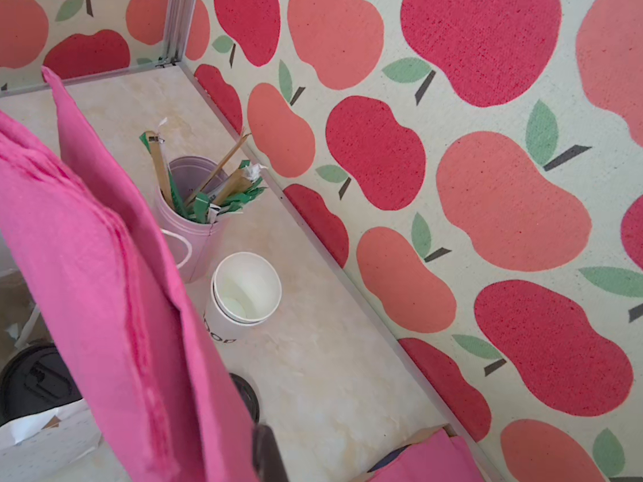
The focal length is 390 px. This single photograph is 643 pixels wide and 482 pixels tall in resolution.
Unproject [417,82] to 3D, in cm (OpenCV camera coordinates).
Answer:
(12.3, -20.3, 55.2)

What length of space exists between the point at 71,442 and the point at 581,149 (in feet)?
1.88

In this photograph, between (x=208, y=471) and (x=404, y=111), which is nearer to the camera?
(x=208, y=471)

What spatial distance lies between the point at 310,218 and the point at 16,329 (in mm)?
513

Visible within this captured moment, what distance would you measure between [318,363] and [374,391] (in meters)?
0.10

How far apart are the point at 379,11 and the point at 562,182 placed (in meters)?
0.30

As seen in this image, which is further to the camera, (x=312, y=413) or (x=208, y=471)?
(x=312, y=413)

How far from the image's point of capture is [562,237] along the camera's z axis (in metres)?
0.52

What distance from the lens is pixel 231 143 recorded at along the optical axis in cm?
75.8

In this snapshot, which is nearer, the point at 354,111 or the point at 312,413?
the point at 312,413

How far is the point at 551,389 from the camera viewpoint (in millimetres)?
600

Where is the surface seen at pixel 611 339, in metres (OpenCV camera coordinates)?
(0.330, 0.107, 0.533)

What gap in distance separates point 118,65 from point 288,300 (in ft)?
1.99

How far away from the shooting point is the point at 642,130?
445 millimetres

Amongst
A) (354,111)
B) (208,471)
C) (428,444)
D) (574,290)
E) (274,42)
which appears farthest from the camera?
(274,42)

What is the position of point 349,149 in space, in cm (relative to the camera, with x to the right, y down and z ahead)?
(4.0, -14.3, 65.5)

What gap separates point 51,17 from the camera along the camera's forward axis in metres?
0.59

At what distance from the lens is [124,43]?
739mm

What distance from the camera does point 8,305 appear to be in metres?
0.41

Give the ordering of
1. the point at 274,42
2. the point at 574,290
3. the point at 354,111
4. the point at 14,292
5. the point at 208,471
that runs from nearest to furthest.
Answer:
the point at 208,471, the point at 14,292, the point at 574,290, the point at 354,111, the point at 274,42

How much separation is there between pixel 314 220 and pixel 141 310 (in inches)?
26.68

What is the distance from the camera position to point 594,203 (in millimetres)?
491

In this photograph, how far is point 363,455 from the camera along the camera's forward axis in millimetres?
577
